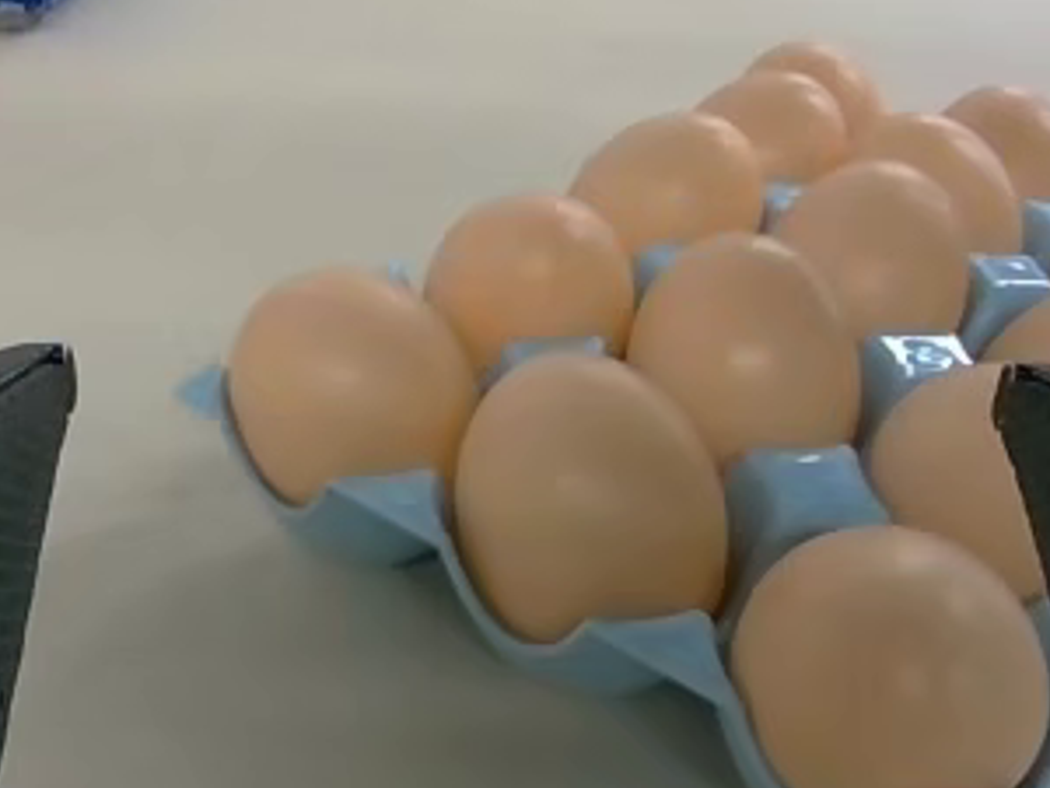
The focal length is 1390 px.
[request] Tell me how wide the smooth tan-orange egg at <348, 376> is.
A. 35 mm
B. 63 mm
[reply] A
